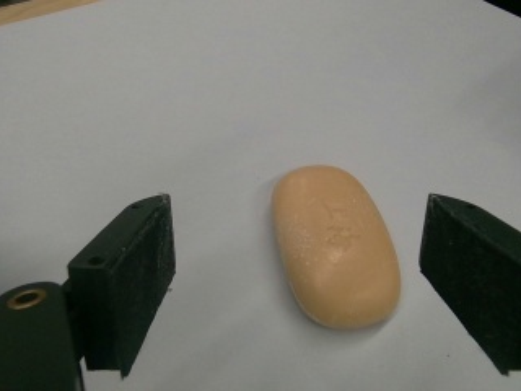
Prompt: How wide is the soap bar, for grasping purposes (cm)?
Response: That'd be about 5.6 cm.

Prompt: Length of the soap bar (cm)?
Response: Approximately 8.7 cm.

